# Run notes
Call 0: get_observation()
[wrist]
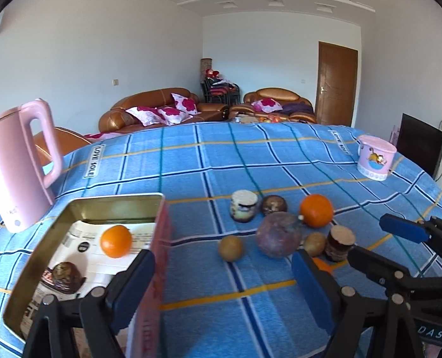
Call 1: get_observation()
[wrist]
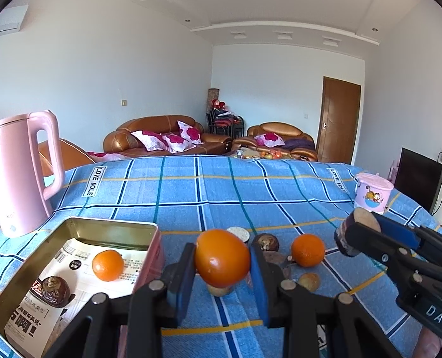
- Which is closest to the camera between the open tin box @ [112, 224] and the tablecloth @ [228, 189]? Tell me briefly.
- It looks like the open tin box is nearer.
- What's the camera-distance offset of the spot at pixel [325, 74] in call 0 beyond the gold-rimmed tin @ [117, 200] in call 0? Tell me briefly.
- The gap is 3022 mm.
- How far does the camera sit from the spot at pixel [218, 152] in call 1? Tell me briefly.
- It's roughly 3153 mm from the lens.
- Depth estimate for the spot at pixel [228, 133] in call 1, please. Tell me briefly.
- Approximately 3936 mm.
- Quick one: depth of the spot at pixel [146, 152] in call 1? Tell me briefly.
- 2078 mm or so.
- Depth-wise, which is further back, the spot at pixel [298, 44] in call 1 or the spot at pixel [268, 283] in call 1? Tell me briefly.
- Looks like the spot at pixel [298, 44] in call 1.
